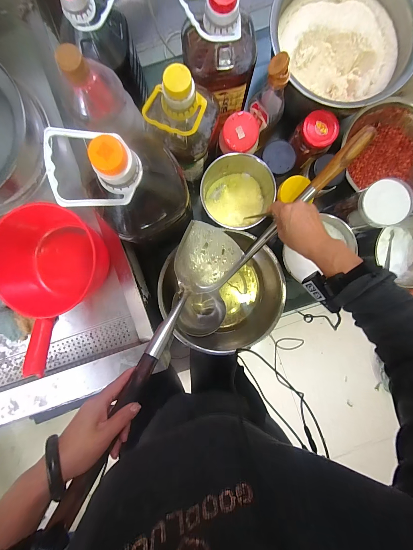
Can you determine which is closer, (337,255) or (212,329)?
(337,255)

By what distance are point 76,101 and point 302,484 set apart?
1.740 ft

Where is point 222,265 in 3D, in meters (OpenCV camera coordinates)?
(0.032, -0.019, 0.493)

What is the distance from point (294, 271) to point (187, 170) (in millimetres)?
303

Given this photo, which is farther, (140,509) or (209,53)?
(209,53)

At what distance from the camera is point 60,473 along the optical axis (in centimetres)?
27.5

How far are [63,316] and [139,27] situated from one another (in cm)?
112.4

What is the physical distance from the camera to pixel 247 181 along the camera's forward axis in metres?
0.578

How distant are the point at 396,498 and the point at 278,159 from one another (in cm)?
52.7

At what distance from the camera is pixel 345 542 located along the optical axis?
6.20 inches

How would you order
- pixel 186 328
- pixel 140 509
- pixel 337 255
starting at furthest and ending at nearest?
pixel 186 328
pixel 337 255
pixel 140 509

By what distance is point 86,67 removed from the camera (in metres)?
0.313

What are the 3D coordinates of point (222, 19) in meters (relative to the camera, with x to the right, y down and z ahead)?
(0.023, -0.376, 0.353)

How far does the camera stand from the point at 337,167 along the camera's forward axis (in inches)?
16.57

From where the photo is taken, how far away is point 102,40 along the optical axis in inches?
15.40

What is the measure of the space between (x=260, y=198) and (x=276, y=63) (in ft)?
0.808

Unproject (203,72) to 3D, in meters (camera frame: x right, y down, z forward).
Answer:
(-0.005, -0.355, 0.420)

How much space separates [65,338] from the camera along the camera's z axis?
0.535m

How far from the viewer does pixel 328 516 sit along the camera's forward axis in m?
0.173

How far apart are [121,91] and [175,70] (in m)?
0.095

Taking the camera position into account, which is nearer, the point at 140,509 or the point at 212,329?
the point at 140,509

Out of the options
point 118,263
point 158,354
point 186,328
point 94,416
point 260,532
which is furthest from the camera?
point 186,328

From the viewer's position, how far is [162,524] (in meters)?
0.195
